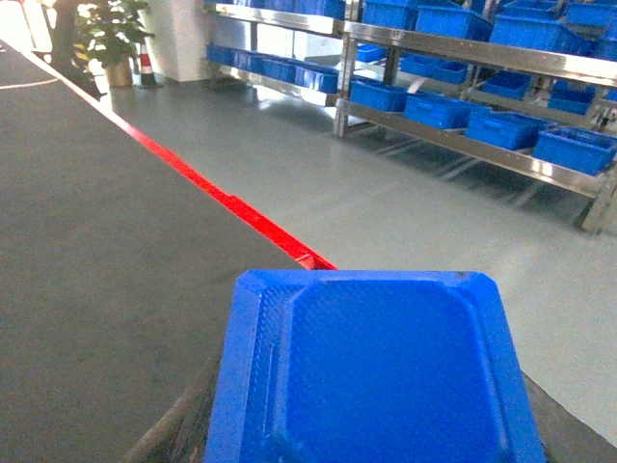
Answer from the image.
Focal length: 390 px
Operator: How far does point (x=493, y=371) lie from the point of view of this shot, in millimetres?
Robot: 63 millimetres.
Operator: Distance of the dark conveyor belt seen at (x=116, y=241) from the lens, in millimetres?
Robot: Looks like 559 millimetres.
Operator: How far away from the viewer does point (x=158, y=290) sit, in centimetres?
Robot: Its depth is about 48 centimetres.
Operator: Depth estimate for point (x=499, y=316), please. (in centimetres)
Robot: It's 7 centimetres away.
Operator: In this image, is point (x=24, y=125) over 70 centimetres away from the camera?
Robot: yes
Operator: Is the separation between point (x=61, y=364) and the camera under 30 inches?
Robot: yes
